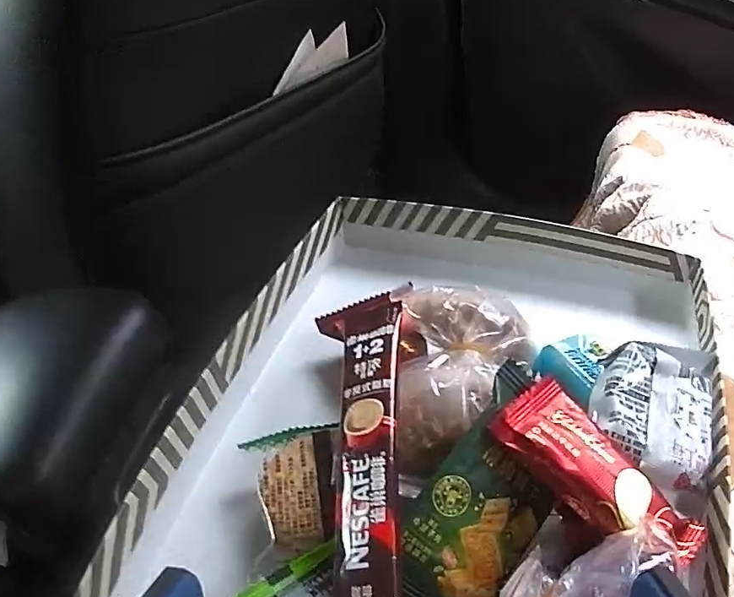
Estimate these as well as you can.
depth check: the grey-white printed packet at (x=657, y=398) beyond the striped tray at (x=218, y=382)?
no

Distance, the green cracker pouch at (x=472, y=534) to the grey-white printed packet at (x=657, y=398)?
around 3.6 in

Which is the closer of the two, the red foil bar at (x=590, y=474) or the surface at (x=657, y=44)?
the red foil bar at (x=590, y=474)

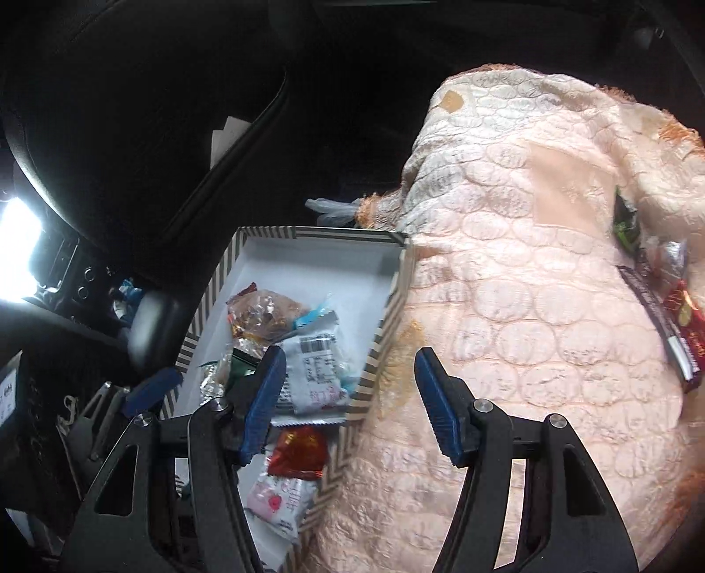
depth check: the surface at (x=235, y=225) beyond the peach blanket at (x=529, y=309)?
yes

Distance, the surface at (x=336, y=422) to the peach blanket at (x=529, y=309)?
around 6.1 in

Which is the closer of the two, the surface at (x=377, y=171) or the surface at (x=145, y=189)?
the surface at (x=145, y=189)

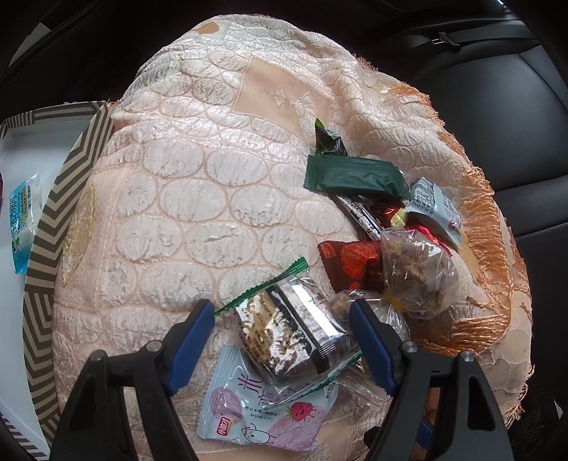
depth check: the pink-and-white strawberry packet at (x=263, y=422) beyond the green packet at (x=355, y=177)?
no

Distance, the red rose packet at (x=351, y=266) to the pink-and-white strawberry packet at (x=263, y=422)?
around 4.4 in

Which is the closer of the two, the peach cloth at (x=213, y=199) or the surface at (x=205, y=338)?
the surface at (x=205, y=338)

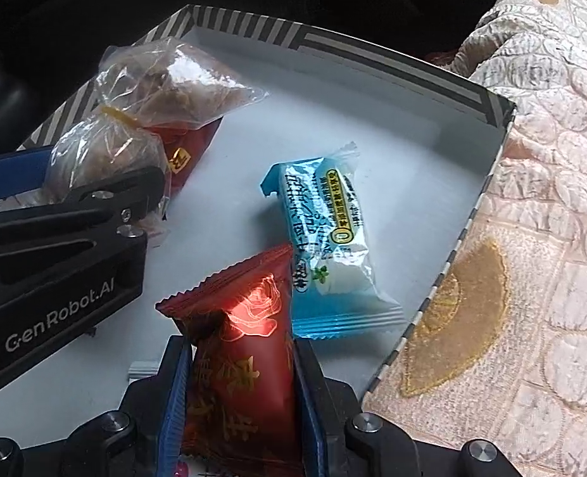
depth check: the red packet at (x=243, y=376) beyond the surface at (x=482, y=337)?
no

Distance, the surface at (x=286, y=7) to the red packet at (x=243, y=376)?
around 20.6 in

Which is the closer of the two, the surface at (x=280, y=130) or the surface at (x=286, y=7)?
the surface at (x=280, y=130)

